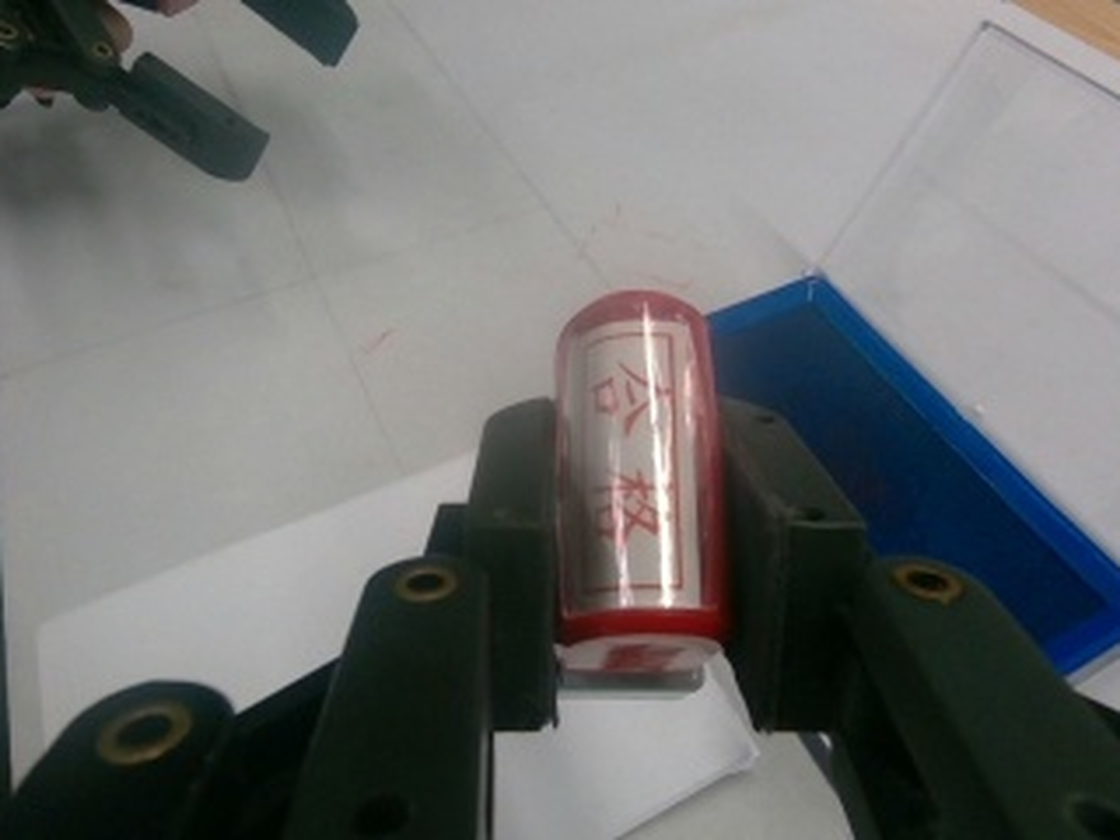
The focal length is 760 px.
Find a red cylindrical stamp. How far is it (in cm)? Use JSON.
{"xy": [642, 575], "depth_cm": 8.2}
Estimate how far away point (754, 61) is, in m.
0.362
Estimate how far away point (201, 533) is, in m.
0.210
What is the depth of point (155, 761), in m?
0.054
